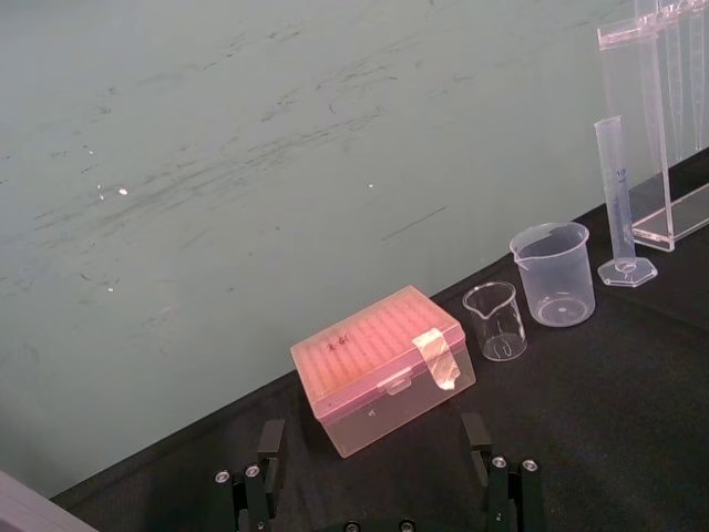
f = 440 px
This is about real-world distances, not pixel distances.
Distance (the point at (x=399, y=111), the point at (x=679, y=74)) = 38.5 cm
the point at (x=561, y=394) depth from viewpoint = 28.3 cm
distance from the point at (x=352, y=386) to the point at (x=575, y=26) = 68.1 cm
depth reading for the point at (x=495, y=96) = 67.9 cm
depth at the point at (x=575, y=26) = 67.9 cm
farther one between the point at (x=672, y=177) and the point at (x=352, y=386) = the point at (x=672, y=177)
